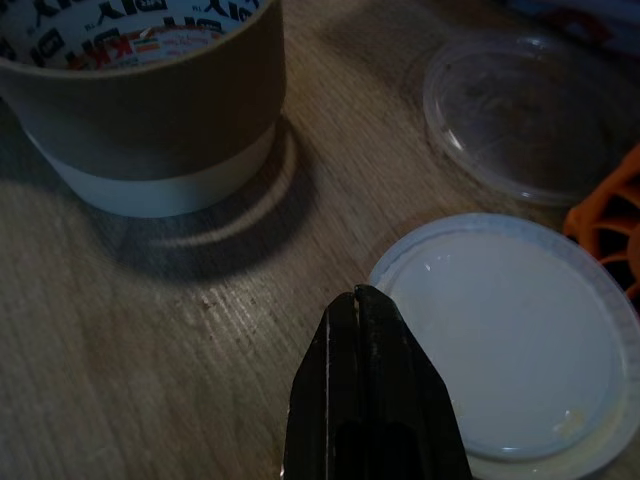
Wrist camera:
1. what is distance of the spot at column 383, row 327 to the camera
About 8.3 centimeters.
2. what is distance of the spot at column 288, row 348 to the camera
About 12.0 centimeters.
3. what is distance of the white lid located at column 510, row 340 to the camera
About 11.9 centimeters.
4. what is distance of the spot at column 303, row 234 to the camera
About 13.7 centimeters.
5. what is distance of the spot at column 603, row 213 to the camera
About 12.0 centimeters.
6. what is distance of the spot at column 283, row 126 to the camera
About 15.9 centimeters.
